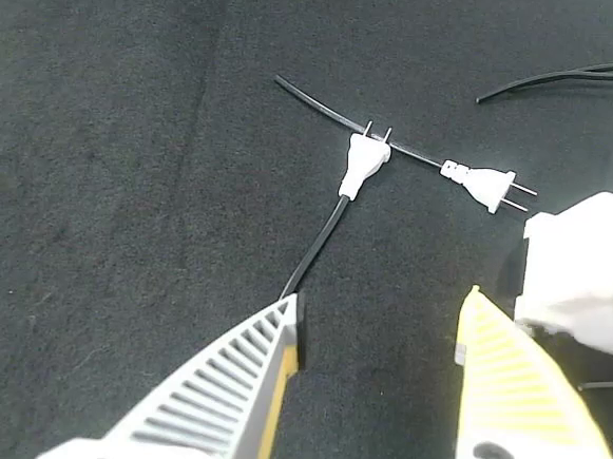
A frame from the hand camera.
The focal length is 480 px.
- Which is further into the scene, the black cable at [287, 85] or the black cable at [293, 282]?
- the black cable at [287, 85]
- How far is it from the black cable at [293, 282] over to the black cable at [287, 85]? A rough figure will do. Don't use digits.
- one hundred forty millimetres
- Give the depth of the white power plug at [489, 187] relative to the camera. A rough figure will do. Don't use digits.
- two hundred sixty-six millimetres
